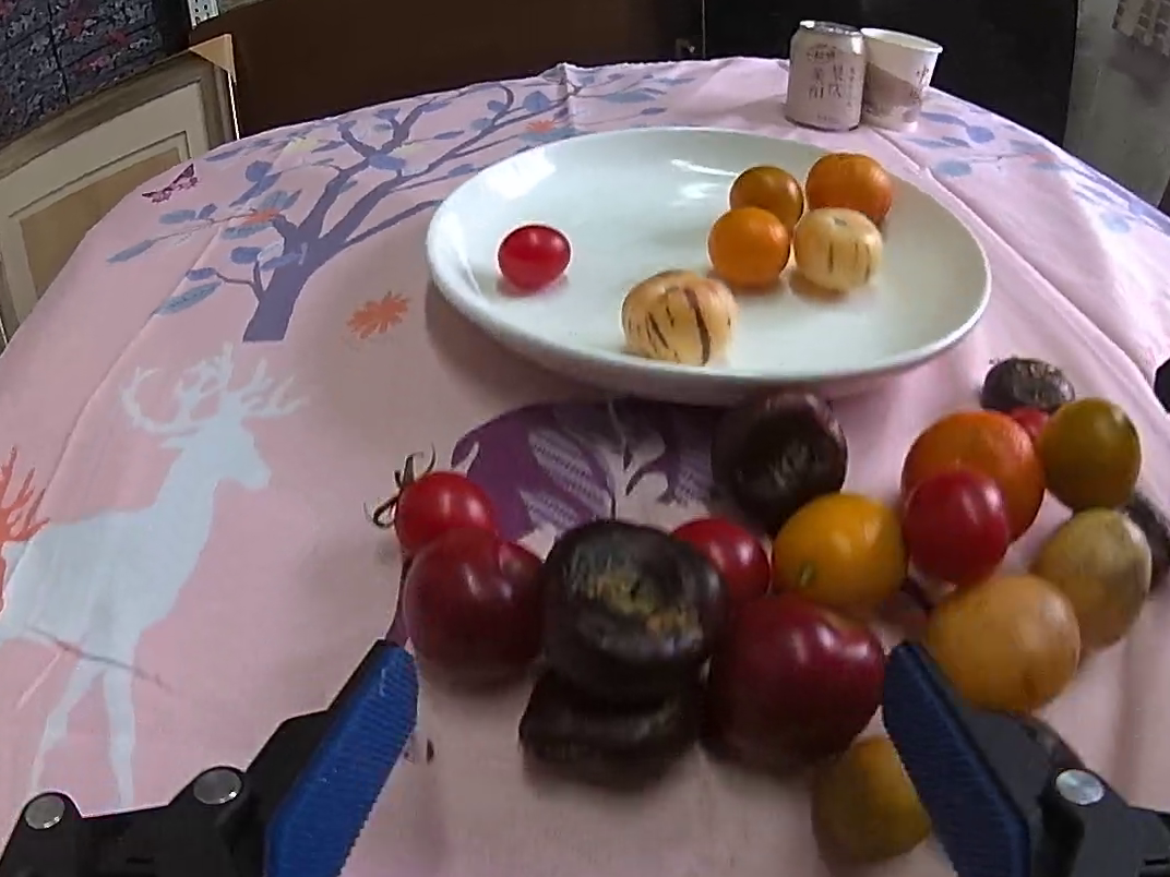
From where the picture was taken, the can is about forty-six centimetres away.
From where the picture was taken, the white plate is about twenty-seven centimetres away.
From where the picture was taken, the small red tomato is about twenty-seven centimetres away.
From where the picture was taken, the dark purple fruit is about fourteen centimetres away.
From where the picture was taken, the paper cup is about forty-six centimetres away.
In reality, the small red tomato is three centimetres wide.
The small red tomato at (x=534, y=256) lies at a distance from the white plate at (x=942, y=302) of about eighteen centimetres.
